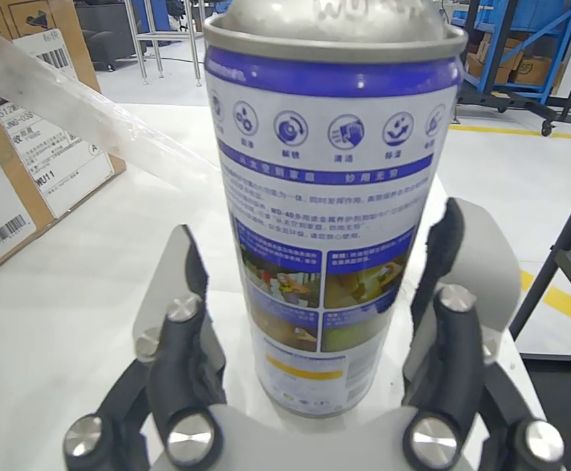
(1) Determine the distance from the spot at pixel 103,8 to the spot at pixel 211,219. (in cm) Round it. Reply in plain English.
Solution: Around 462 cm, point to point.
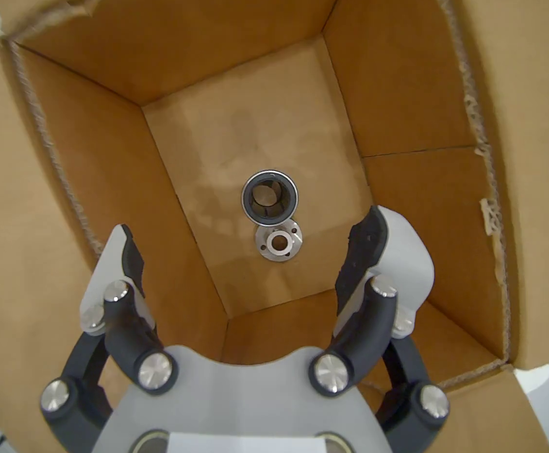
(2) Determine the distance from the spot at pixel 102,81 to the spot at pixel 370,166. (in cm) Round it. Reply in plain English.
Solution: Around 27 cm, point to point.
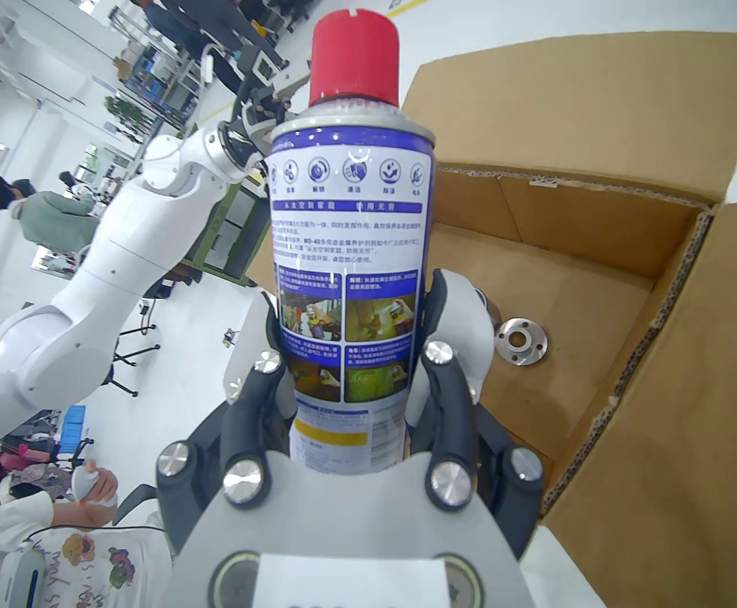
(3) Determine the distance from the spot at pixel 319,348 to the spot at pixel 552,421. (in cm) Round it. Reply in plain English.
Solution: Around 32 cm, point to point.
